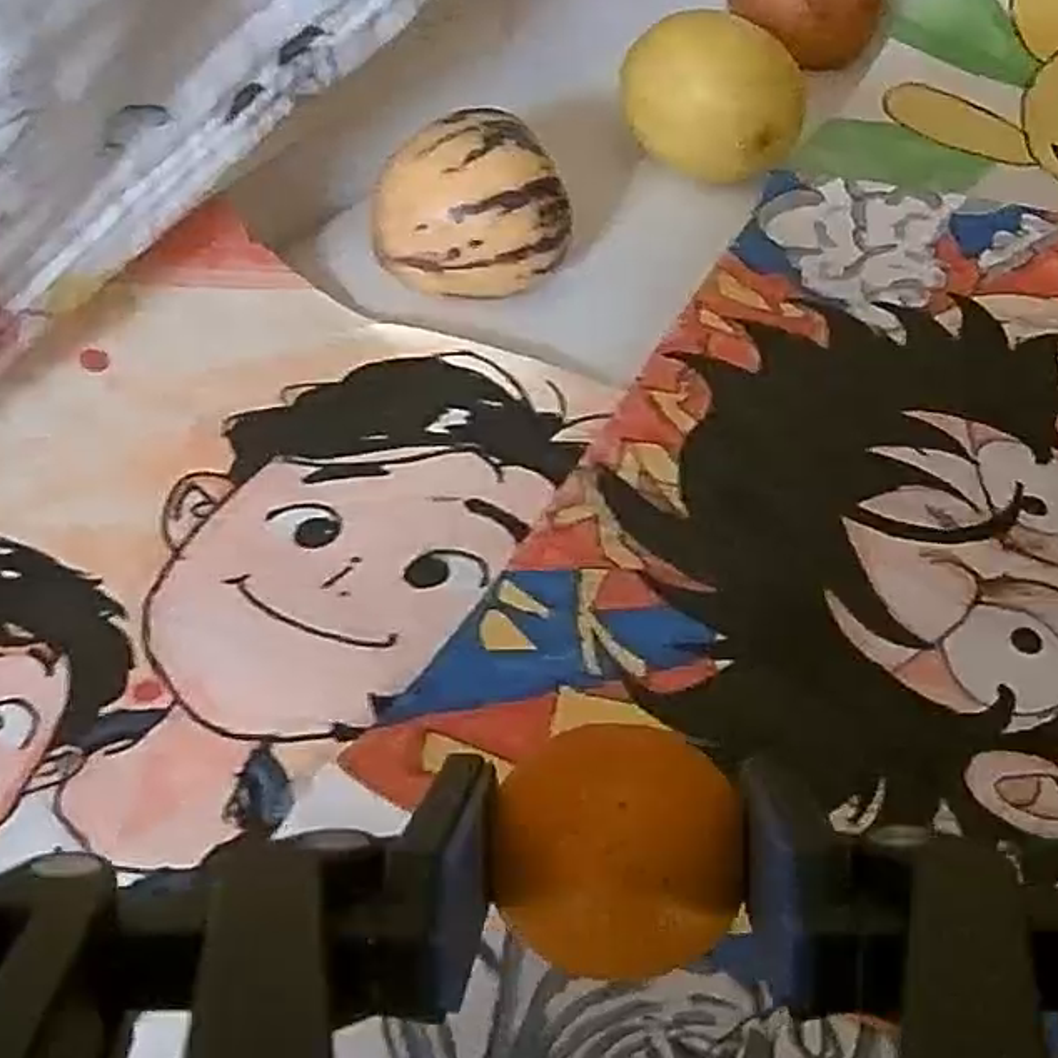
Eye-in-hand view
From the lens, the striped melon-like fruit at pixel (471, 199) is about 30.6 centimeters away.
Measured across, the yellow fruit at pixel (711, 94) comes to 5.9 centimeters.
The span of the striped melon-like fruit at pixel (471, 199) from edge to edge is 5.1 centimeters.
